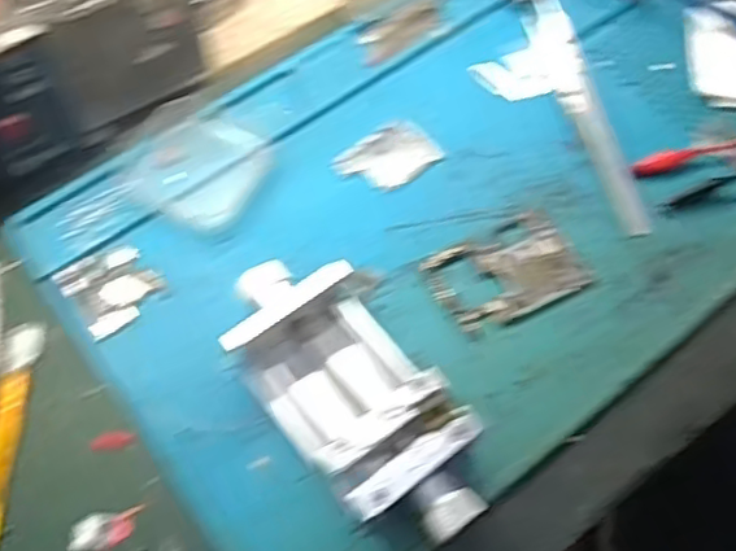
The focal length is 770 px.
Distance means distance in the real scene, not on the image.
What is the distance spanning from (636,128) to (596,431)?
0.163 m

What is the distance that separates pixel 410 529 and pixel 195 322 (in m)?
0.134

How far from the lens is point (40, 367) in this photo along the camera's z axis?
0.351 meters

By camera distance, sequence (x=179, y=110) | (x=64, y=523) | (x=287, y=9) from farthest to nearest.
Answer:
(x=287, y=9) > (x=179, y=110) > (x=64, y=523)

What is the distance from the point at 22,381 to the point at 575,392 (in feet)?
0.810

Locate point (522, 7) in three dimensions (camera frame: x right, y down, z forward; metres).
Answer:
(0.087, -0.151, 0.435)

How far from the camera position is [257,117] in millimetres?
408

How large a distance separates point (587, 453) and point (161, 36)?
0.293 meters

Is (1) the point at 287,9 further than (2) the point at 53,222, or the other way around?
(1) the point at 287,9

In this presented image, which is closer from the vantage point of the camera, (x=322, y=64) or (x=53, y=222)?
(x=53, y=222)

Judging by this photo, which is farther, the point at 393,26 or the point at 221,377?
the point at 393,26

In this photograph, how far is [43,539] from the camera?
1.038ft

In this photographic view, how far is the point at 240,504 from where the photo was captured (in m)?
0.318

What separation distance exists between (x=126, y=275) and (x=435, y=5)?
233 millimetres

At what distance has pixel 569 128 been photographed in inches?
15.99

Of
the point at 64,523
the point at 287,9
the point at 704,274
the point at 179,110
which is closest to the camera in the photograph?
the point at 64,523

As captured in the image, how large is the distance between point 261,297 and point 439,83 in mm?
167

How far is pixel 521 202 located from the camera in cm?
39.1

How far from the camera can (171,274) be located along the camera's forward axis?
369 millimetres

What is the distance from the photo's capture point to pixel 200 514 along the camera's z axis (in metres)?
0.317

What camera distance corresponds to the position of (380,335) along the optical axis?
1.135 feet

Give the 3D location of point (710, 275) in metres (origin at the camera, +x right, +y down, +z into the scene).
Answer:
(0.162, 0.000, 0.366)

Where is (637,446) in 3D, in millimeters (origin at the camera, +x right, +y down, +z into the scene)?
(116, 74, 332)
